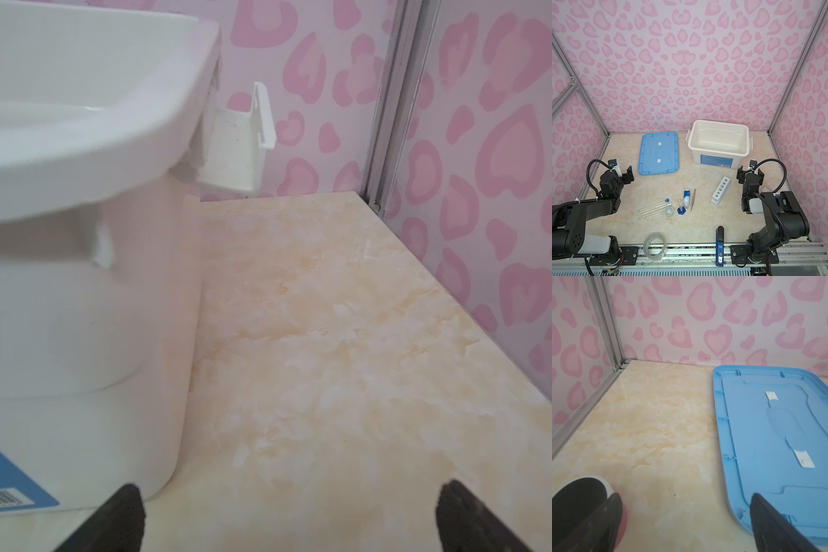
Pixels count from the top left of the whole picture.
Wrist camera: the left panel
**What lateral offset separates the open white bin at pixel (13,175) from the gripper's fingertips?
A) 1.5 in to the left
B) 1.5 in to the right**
A) 1.5 in to the left

